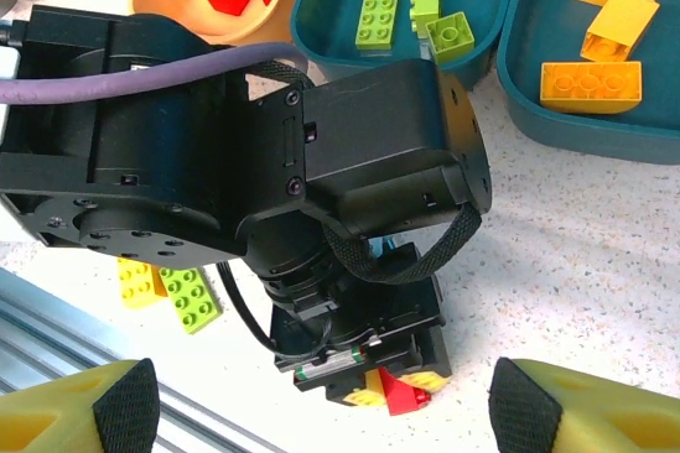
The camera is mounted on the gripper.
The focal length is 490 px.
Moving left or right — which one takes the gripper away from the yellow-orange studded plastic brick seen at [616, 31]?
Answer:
left
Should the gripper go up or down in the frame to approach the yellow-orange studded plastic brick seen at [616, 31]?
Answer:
up
